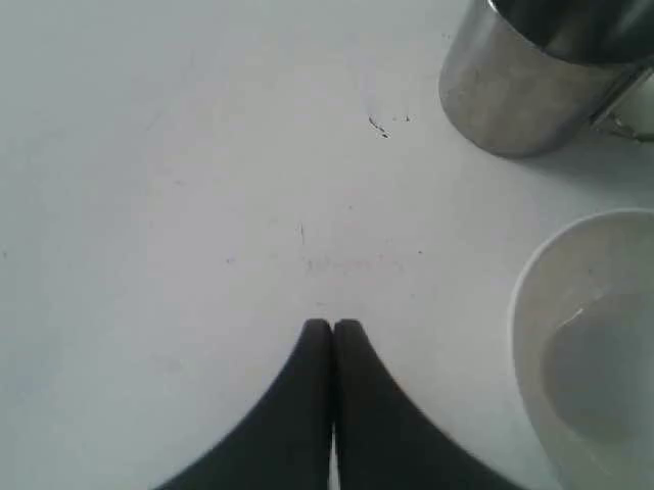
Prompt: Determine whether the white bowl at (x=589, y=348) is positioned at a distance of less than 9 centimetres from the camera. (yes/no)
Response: no

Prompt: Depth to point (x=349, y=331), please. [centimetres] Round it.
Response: 11 centimetres

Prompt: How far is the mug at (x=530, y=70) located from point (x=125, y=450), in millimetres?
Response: 217 millimetres

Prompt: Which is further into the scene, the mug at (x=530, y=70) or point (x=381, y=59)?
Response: point (x=381, y=59)

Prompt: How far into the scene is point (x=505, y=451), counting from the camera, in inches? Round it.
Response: 8 inches

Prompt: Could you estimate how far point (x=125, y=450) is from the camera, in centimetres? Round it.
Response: 20 centimetres

